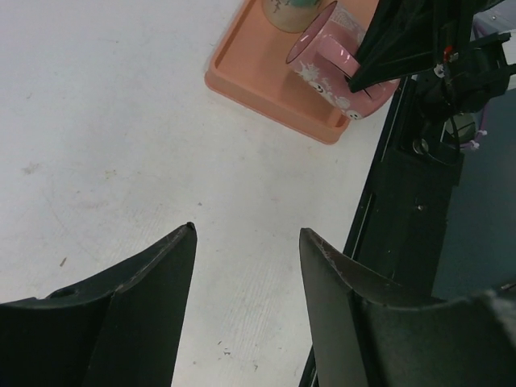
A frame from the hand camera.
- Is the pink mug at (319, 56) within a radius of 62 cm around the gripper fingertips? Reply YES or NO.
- YES
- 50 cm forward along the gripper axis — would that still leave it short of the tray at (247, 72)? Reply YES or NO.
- NO
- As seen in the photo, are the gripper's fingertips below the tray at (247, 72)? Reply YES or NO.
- YES
